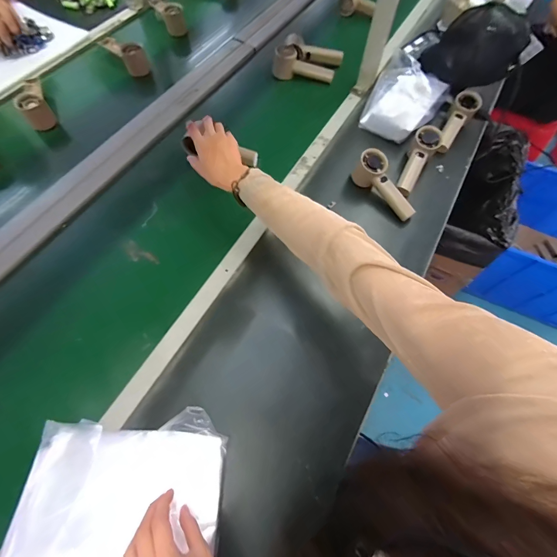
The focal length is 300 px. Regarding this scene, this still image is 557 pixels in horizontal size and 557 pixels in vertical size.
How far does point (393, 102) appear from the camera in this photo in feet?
2.154

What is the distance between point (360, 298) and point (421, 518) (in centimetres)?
20.0

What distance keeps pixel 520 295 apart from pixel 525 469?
4.451 feet

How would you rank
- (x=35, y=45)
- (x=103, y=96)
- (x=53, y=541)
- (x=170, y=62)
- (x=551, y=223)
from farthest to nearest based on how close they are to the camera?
(x=551, y=223)
(x=170, y=62)
(x=103, y=96)
(x=35, y=45)
(x=53, y=541)

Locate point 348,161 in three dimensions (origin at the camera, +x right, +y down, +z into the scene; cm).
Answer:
(15.9, -26.5, 68.9)

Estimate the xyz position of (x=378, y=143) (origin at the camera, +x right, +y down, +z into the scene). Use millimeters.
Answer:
(234, -317, 711)

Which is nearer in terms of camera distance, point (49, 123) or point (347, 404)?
point (347, 404)

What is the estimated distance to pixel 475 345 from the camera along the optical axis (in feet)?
0.782

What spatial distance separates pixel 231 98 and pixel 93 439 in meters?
0.818

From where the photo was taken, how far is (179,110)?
72.3cm

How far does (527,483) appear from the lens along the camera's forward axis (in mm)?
175

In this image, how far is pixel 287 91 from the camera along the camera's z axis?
2.683ft

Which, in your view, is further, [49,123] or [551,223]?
[551,223]

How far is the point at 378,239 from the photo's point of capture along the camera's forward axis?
61.1 centimetres

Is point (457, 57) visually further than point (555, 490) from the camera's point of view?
Yes

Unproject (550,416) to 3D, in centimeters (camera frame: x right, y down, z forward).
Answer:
(16.6, 8.5, 18.5)

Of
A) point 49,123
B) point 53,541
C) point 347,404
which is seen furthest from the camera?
point 49,123

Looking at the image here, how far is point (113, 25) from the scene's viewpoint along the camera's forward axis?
34.40 inches

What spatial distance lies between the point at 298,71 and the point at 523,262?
100.9cm

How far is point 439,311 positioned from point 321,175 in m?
0.466

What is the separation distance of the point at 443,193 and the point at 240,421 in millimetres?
604

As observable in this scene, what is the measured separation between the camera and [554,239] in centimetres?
141.2

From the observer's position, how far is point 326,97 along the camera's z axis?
810 mm
